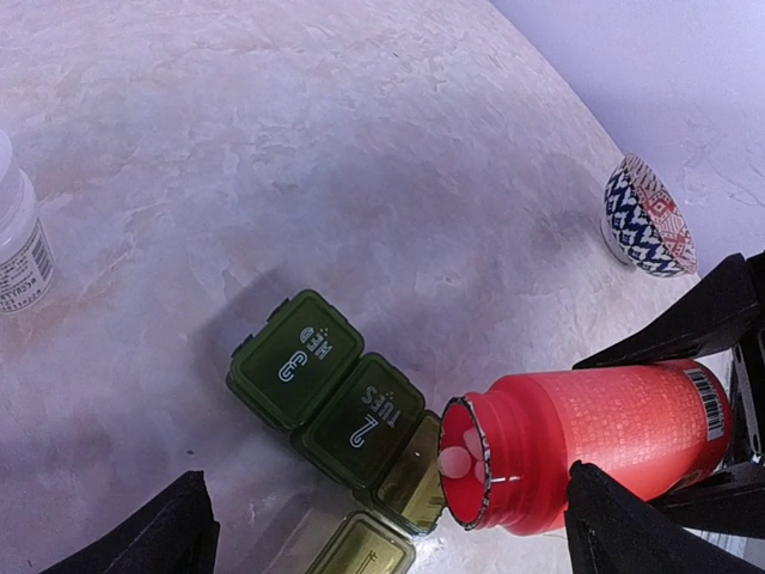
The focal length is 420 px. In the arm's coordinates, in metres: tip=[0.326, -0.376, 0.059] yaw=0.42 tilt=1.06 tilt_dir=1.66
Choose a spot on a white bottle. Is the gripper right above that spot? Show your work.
White bottle: pixel (25, 251)
Spot straight below the gripper: (315, 499)
Error right in the image: about -0.106 m
Error up in the image: about 0.053 m
Image right, in the arm's axes = (cos(yaw), sin(yaw)) = (cos(0.42), sin(0.42)) = (0.913, 0.408)
Image up, in the arm's axes = (-sin(yaw), cos(yaw)) = (-0.408, 0.913)
Move = error right * image right + error up * image up = -0.106 * (0.913, 0.408) + 0.053 * (-0.408, 0.913) = (-0.118, 0.005) m
New position = tip + move = (0.326, -0.376) + (-0.118, 0.005) = (0.208, -0.371) m
Distance to move = sqrt((-0.118)^2 + 0.005^2) = 0.118 m
Lined up (within 0.02 m)? 0.118 >= 0.02, so no
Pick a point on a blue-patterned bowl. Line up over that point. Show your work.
Blue-patterned bowl: pixel (647, 233)
Spot straight below the gripper: (315, 499)
Error right in the image: about 0.226 m
Error up in the image: about 0.163 m
Image right, in the arm's axes = (cos(yaw), sin(yaw)) = (cos(0.42), sin(0.42)) = (0.913, 0.408)
Image up, in the arm's axes = (-sin(yaw), cos(yaw)) = (-0.408, 0.913)
Move = error right * image right + error up * image up = 0.226 * (0.913, 0.408) + 0.163 * (-0.408, 0.913) = (0.140, 0.241) m
New position = tip + move = (0.326, -0.376) + (0.140, 0.241) = (0.466, -0.135) m
Distance to move = sqrt(0.140^2 + 0.241^2) = 0.279 m
Lined up before the move (within 0.02 m)? 0.279 >= 0.02, so no
